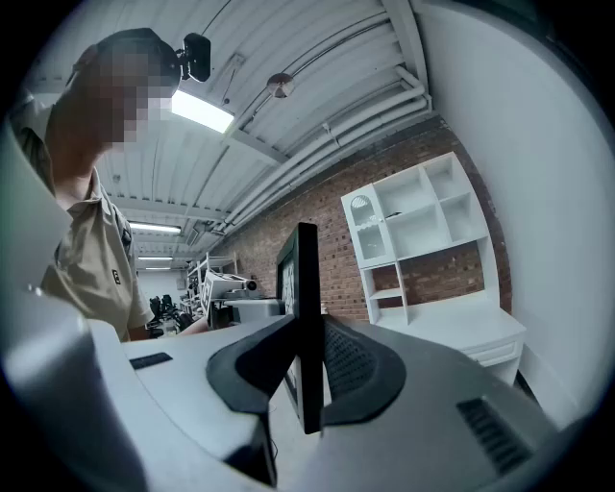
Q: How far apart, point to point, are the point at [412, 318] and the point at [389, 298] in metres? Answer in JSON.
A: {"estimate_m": 0.31}
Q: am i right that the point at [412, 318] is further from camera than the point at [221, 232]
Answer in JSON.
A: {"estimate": false}
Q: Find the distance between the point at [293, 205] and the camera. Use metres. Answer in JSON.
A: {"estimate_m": 2.06}
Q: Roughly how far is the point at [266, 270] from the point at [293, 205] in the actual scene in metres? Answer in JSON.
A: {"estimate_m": 1.16}
